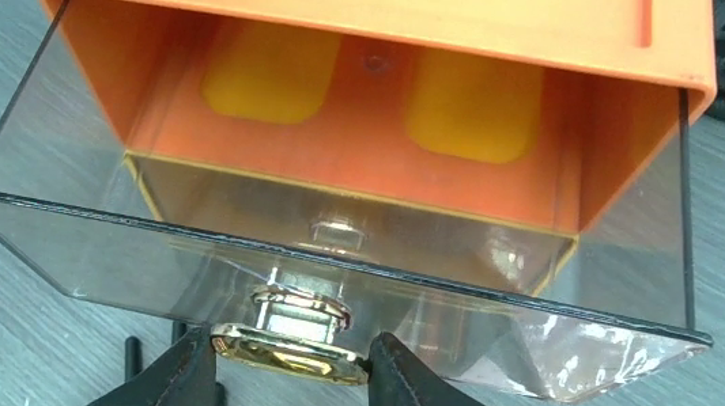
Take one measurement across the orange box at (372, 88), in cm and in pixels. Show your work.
Actual size ~ 16.5 cm
Endpoints: (91, 88), (714, 88)
Size in pixels = 714 - 91 = 623 px
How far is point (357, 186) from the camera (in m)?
0.20
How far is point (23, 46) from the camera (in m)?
0.43
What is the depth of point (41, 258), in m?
0.16
